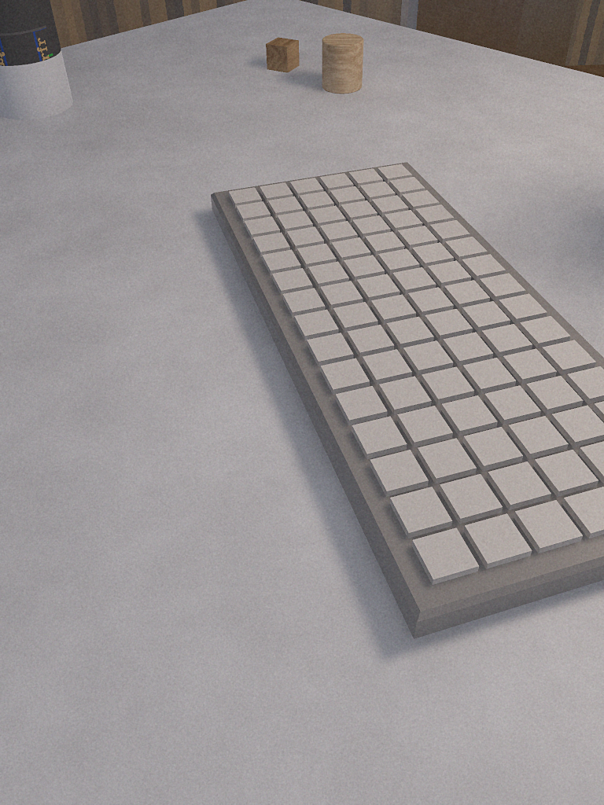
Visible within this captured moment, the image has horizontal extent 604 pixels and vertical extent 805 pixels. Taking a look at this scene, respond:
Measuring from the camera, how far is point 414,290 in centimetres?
34.5

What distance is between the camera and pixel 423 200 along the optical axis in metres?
0.410

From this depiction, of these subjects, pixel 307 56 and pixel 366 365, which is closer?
pixel 366 365

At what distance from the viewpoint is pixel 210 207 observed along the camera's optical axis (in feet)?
1.456

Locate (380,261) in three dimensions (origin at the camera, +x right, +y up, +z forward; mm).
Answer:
(40, 73, 367)

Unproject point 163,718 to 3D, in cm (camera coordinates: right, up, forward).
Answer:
(-4.1, -9.3, 21.0)

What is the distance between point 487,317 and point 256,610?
17.2cm

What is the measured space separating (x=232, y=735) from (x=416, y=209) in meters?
0.296

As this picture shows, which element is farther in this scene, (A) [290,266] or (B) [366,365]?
(A) [290,266]

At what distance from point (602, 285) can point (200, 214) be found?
0.236 m

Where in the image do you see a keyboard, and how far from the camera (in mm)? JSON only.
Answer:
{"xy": [431, 388], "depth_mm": 290}

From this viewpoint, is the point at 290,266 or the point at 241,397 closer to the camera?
the point at 241,397

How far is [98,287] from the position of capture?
380 mm

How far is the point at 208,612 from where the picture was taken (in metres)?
0.236

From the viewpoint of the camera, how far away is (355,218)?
1.305 feet

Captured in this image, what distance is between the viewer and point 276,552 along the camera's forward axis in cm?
25.3

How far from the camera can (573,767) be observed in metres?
0.198

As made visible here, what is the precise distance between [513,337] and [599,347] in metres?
0.052
